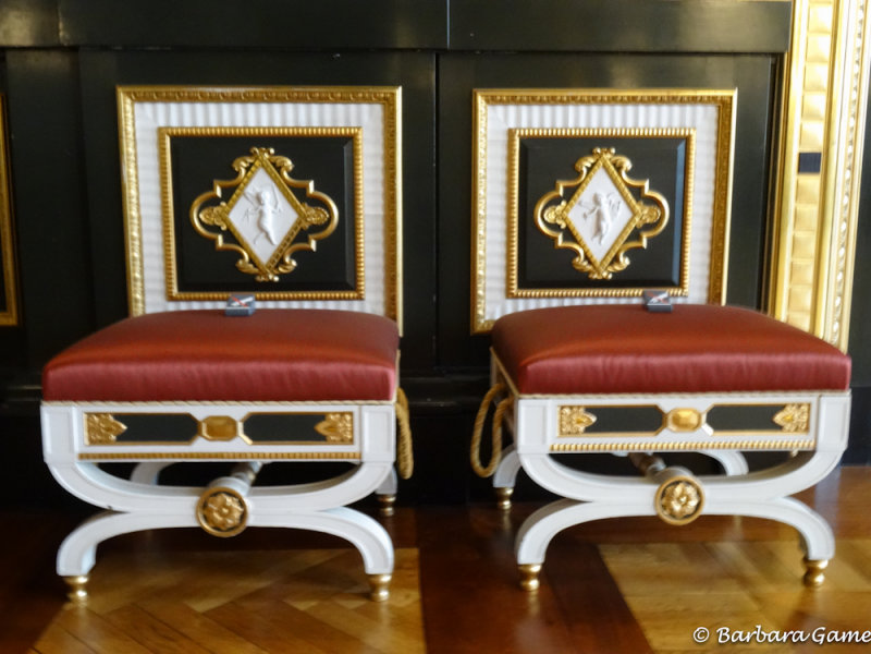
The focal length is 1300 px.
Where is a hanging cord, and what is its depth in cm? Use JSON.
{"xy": [494, 432], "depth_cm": 217.2}
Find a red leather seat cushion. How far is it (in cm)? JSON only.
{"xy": [662, 353], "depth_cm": 194.3}
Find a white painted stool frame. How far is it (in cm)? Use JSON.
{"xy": [646, 488], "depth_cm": 202.4}
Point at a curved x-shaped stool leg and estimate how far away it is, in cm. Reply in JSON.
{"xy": [259, 515], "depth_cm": 200.3}
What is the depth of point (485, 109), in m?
2.32
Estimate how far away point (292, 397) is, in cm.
193.2
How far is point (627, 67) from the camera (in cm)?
232.4
